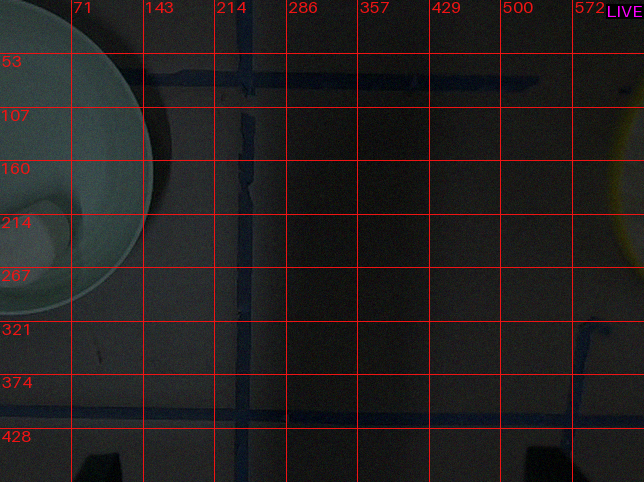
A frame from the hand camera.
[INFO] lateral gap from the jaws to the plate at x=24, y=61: Left: 16.5 cm.
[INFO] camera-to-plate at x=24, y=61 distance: 40.8 cm.
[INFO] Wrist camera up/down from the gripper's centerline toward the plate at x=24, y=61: Up.
